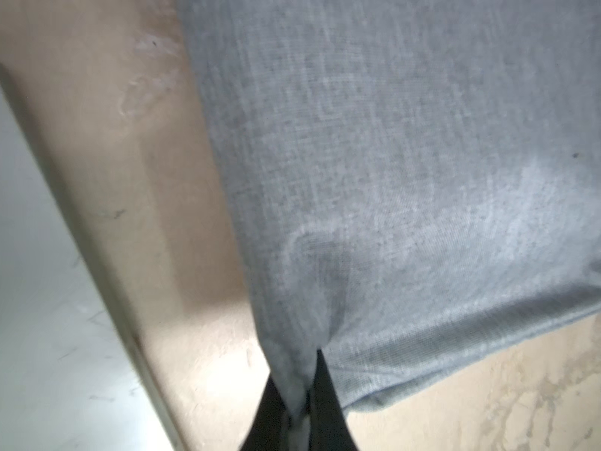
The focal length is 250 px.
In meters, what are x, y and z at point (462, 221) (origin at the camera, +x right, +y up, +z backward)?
(0.058, 0.002, -0.089)

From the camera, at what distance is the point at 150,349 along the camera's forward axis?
4.85 inches

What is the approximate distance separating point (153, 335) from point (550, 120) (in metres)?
0.198

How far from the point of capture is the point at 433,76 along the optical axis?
8.9cm

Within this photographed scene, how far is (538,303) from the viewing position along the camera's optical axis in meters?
0.164

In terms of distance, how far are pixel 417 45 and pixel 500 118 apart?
0.043 metres

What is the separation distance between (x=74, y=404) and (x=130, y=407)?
2.2 cm

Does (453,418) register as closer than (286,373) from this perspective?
No

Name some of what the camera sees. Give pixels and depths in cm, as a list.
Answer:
- silver laptop (12,233): 10.2 cm

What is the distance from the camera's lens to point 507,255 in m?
0.112

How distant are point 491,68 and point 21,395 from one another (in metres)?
0.227

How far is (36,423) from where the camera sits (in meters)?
0.110

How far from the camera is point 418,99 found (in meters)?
0.088

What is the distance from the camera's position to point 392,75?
0.085 metres

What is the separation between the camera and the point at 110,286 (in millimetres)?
115

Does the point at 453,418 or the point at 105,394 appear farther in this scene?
the point at 453,418

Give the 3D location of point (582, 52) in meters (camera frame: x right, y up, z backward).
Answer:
(0.123, 0.070, -0.106)

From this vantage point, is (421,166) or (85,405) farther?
(85,405)
